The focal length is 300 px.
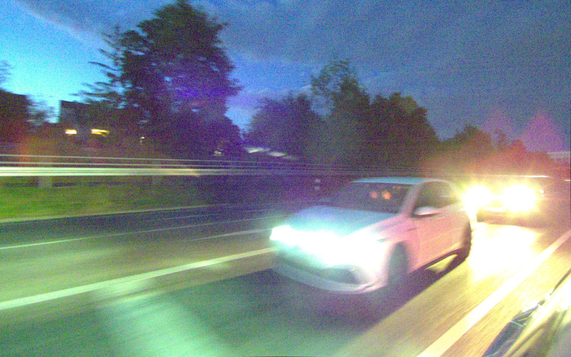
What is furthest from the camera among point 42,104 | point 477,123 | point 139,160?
point 477,123

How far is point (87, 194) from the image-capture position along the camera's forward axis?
38.0ft

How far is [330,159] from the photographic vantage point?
26.5m

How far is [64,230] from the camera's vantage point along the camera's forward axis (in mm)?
7697

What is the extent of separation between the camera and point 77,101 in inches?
632

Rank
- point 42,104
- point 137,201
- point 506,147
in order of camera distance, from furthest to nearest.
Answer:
point 506,147
point 42,104
point 137,201

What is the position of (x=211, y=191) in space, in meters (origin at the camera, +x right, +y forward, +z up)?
(-3.50, 14.68, -0.76)

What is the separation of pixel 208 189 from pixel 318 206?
10758 mm

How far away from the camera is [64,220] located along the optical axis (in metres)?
9.36

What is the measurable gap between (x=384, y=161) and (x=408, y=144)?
4561 millimetres

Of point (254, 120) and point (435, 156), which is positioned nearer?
point (435, 156)

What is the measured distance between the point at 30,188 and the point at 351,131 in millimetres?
23923

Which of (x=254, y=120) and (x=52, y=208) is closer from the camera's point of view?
(x=52, y=208)

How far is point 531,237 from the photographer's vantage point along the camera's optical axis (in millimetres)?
6929

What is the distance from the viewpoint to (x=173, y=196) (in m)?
13.1

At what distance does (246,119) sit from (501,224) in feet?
143

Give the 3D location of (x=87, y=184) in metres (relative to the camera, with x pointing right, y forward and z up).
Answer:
(-8.43, 12.84, -0.41)

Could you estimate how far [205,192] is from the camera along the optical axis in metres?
14.4

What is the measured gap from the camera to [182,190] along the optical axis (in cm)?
1392

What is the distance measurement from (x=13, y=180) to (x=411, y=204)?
16163 millimetres

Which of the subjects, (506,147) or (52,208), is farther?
(506,147)

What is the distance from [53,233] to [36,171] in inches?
194

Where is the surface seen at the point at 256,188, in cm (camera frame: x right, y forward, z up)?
(-138, 1641, -73)
